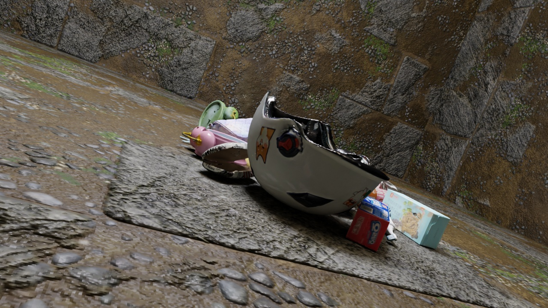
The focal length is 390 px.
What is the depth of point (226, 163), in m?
0.713
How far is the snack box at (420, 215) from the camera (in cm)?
90.0
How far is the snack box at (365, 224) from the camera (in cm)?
71.9
